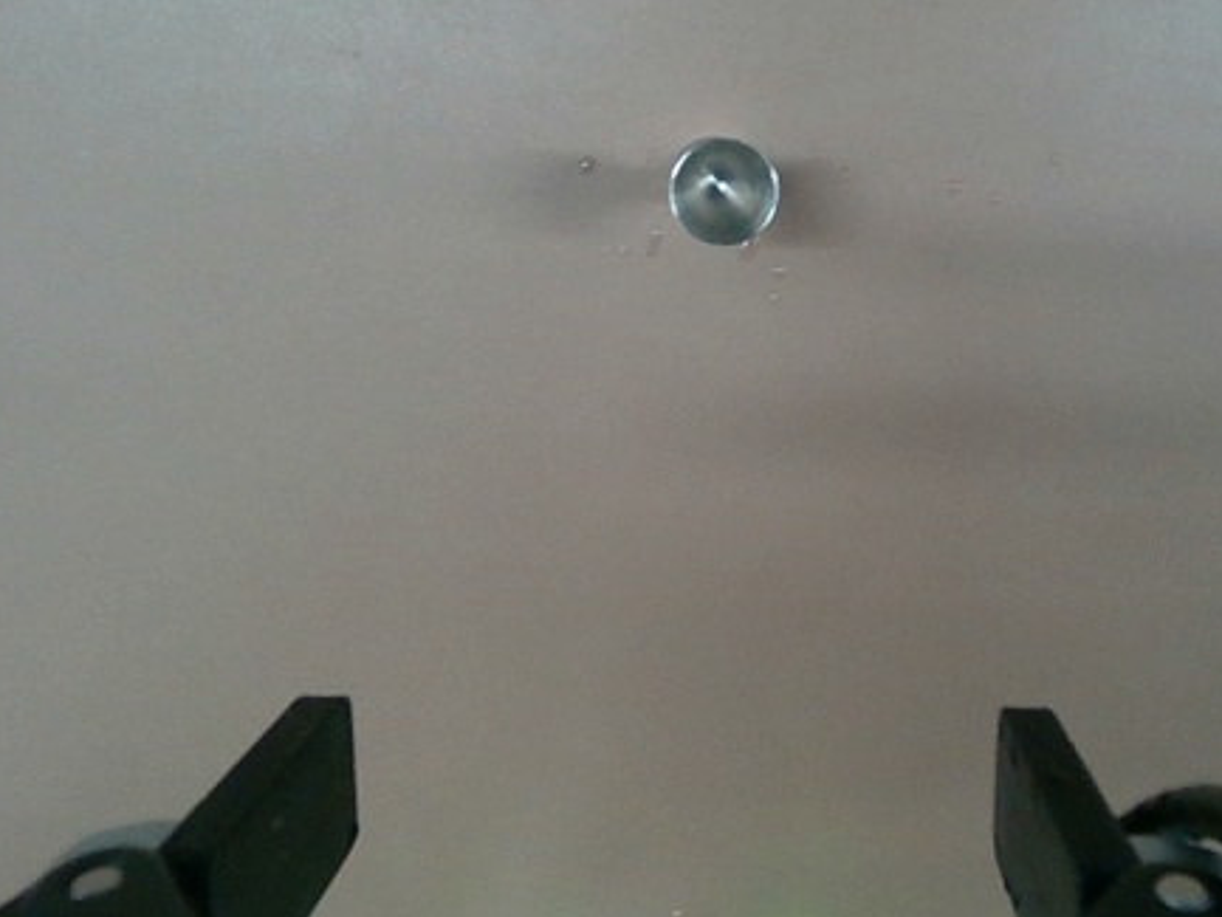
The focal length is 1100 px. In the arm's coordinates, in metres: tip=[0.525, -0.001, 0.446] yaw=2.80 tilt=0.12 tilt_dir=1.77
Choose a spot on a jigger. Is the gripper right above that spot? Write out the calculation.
Jigger: pixel (723, 190)
Going straight down, the gripper lands at: (675, 304)
Offset right in the image ≈ 0.027 m
Offset up in the image ≈ 0.065 m
Image right, in the arm's axes = (cos(yaw), sin(yaw)) = (cos(2.80), sin(2.80)) = (-0.942, 0.335)
Image up, in the arm's axes = (-sin(yaw), cos(yaw)) = (-0.335, -0.942)
Move = offset right · image right + offset up · image up = 0.027 · (-0.942, 0.335) + 0.065 · (-0.335, -0.942) = (-0.047, -0.052) m
Goal = tip + move = (0.525, -0.001) + (-0.047, -0.052) = (0.478, -0.053) m
Distance to move = √((-0.047)² + (-0.052)²) = 0.070 m
Lined up (within 0.02 m)? 0.070 ≥ 0.02, so no
